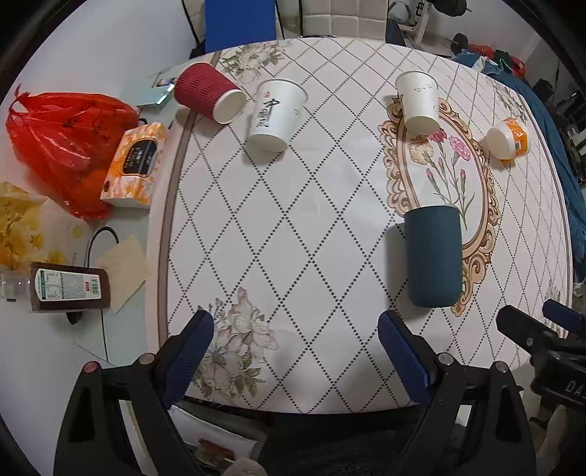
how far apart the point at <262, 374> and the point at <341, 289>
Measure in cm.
14.8 cm
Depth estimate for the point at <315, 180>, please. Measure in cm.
28.1 cm
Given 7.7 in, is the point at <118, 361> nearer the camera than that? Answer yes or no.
no
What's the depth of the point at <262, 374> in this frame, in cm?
25.3 cm
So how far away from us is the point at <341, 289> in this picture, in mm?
260 mm
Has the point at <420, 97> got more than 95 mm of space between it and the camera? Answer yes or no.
yes
